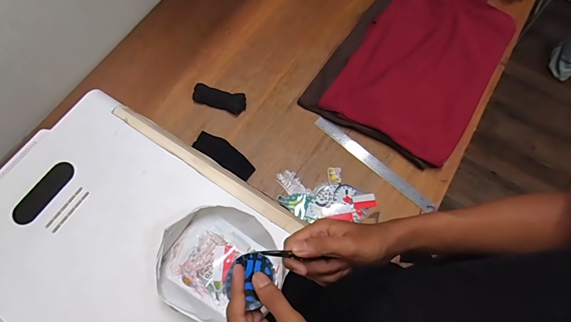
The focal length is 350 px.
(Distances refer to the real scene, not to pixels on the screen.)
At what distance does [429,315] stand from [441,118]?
1.875 ft

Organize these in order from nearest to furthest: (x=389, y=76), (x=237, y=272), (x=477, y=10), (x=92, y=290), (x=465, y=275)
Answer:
1. (x=237, y=272)
2. (x=465, y=275)
3. (x=92, y=290)
4. (x=389, y=76)
5. (x=477, y=10)

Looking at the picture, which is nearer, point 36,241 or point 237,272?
point 237,272

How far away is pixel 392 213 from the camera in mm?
772

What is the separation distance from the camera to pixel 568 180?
1661mm

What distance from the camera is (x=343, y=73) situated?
0.86m

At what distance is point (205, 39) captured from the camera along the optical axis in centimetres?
93.4

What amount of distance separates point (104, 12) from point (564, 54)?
2140 millimetres

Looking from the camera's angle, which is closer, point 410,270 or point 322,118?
point 410,270

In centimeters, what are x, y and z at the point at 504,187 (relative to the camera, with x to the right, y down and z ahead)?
(102.3, 12.5, 163.7)

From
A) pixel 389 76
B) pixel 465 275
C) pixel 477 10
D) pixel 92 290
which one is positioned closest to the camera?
pixel 465 275

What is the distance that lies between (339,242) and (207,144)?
1.688ft

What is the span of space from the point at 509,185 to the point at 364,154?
119.4cm

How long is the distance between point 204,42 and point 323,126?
39.2cm

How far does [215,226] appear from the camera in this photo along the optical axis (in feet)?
1.91

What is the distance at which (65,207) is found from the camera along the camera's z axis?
0.60 m

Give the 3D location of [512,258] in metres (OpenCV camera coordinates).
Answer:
(0.256, 0.110, 0.396)

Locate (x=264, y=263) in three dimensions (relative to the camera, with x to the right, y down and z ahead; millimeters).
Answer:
(-22, 108, 370)

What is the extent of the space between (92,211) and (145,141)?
148 millimetres

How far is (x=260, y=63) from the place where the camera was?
2.974 ft

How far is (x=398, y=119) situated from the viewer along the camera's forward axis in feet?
2.67

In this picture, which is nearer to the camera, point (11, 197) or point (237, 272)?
point (237, 272)

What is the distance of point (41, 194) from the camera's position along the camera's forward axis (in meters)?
0.61
